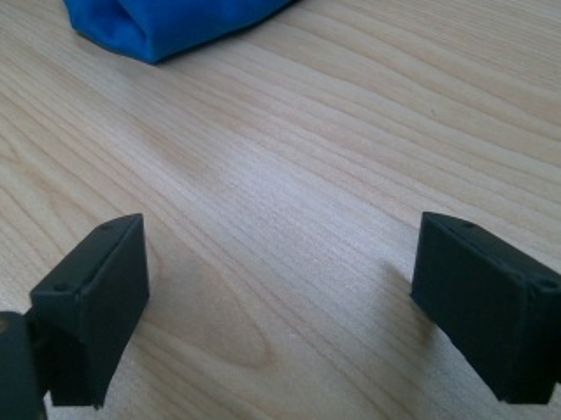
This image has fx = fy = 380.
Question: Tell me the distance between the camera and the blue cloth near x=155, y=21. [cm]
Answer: That's 13.3 cm.

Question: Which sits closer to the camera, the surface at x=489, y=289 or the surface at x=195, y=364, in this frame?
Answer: The closer one is the surface at x=489, y=289.

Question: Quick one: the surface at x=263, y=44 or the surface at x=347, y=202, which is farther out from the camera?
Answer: I'd go with the surface at x=263, y=44.

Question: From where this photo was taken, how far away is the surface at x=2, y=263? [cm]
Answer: 9.9 cm or so.

